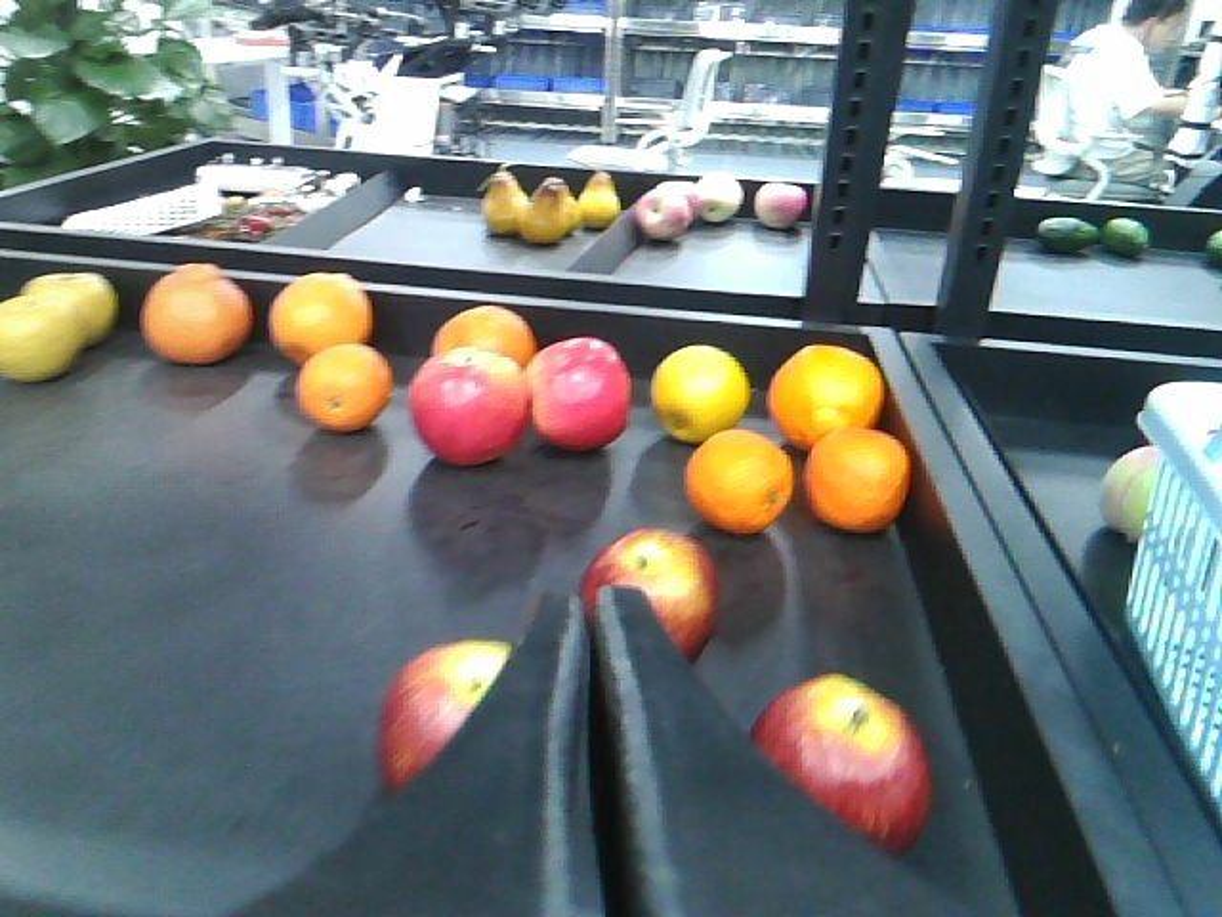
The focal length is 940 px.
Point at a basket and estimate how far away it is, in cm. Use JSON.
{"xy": [1173, 606], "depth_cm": 52.0}
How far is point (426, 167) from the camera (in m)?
1.723
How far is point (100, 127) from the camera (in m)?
2.319
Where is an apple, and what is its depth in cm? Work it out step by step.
Pixel: (669, 564)
Opposite edges: (596, 556), (714, 609)
Apparent size = √((714 - 596)² + (609 - 556)²) = 129 px
Actual size ≈ 6.9 cm
Distance from the camera = focal length × actual size / apparent size = 940 × 6.9 / 129 = 50.3 cm
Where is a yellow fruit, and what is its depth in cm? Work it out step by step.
Pixel: (701, 386)
Opposite edges: (655, 413), (744, 368)
Apparent size = √((744 - 655)² + (413 - 368)²) = 100 px
Actual size ≈ 8.4 cm
Distance from the camera = focal length × actual size / apparent size = 940 × 8.4 / 100 = 79.0 cm
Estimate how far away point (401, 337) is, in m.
0.984
